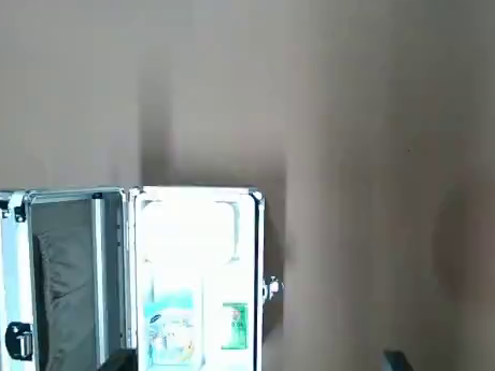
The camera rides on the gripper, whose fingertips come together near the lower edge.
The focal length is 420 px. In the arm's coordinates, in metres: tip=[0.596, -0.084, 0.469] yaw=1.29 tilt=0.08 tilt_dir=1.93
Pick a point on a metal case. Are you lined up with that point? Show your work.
Metal case: pixel (152, 270)
Spot straight below the gripper: (263, 241)
Error right in the picture ≈ -0.144 m
Error up in the picture ≈ -0.041 m
Picture right, in the arm's axes = (cos(yaw), sin(yaw)) = (cos(1.29), sin(1.29)) = (0.277, 0.961)
Picture up, in the arm's axes = (-sin(yaw), cos(yaw)) = (-0.961, 0.277)
Move = error right × picture right + error up × picture up = -0.144 × (0.277, 0.961) + (-0.041) × (-0.961, 0.277) = (0.000, -0.150) m
Target = tip + move = (0.596, -0.084) + (0.000, -0.150) = (0.596, -0.234) m
Length of the move = √(0.000² + (-0.150)²) = 0.150 m
Lined up (within 0.02 m)? 0.150 ≥ 0.02, so no
